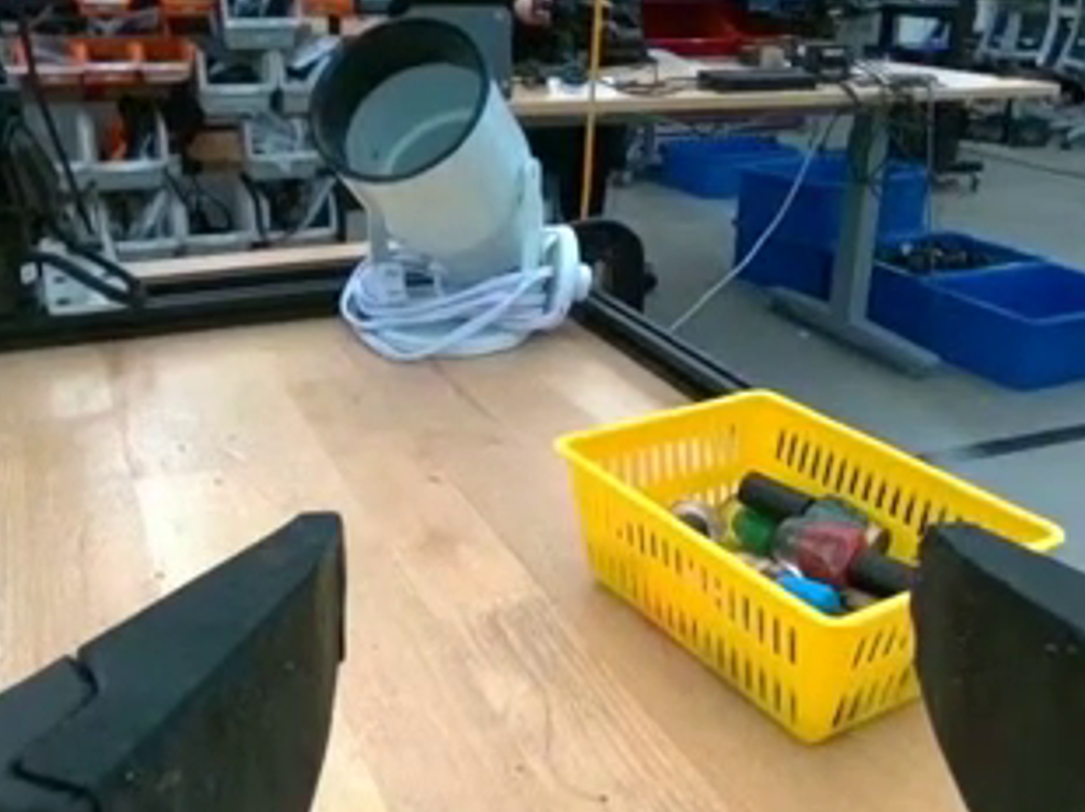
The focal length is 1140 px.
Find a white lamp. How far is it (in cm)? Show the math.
Pixel: (470, 278)
Opposite edges: (359, 37), (490, 350)
Size in pixels = sqrt((490 - 359)^2 + (350 - 37)^2) = 339 px
Actual size ≈ 20.0 cm
Distance = focal length * actual size / size in pixels = 1140 * 20.0 / 339 = 67.3 cm
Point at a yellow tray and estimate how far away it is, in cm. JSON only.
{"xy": [827, 670], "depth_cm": 34.2}
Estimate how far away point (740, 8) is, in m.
4.205
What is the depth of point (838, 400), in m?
2.730
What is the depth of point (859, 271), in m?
3.046
